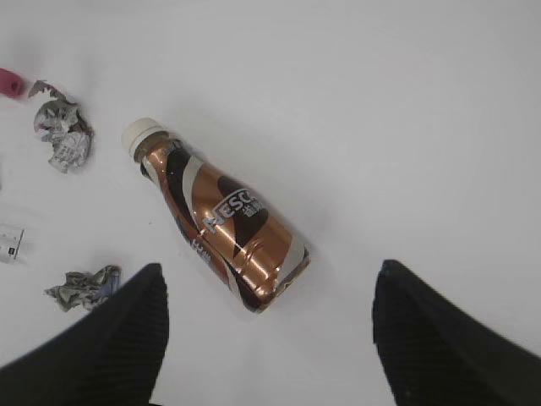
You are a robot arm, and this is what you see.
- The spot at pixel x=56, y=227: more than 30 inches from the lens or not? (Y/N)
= N
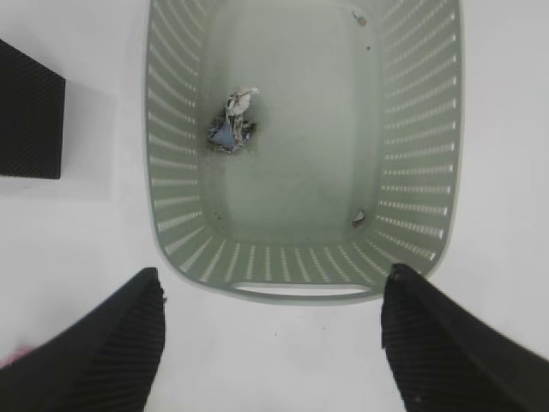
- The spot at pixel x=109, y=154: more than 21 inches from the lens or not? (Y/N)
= N
